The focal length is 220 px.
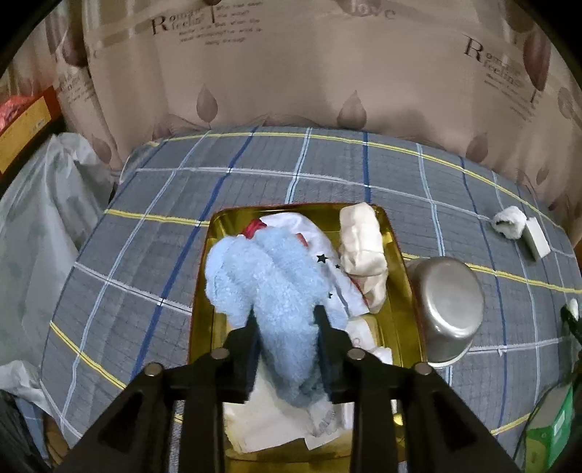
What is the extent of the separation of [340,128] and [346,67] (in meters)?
0.121

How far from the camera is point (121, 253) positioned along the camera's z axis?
24.7 cm

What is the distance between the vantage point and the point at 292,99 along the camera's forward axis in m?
0.330

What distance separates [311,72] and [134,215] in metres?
0.364

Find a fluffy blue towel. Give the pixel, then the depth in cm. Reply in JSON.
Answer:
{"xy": [262, 277], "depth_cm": 11.8}

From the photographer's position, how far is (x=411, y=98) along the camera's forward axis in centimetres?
27.2

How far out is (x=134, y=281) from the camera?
0.225 meters

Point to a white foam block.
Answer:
[537, 238]

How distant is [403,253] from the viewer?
0.782 feet

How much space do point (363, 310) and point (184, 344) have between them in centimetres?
16.7

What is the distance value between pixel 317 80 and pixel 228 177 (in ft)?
0.728

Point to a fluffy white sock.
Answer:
[509,222]

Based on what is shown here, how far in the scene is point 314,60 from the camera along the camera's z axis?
257mm

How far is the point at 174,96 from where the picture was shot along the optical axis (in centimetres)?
34.8

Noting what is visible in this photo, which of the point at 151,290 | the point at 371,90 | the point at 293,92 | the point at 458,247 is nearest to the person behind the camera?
the point at 151,290

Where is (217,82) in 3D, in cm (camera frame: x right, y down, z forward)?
(-13.2, -31.7, 31.7)

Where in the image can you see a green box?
(549,426)

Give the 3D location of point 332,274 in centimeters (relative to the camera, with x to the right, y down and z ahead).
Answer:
(3.3, 1.7, 16.0)

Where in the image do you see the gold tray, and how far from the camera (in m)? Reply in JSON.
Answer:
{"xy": [398, 277], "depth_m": 0.179}

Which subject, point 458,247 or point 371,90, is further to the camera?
point 371,90

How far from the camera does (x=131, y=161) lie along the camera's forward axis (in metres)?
0.387

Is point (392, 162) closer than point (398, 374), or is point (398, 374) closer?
point (398, 374)

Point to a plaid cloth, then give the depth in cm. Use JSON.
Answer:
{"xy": [400, 171], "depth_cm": 31.3}
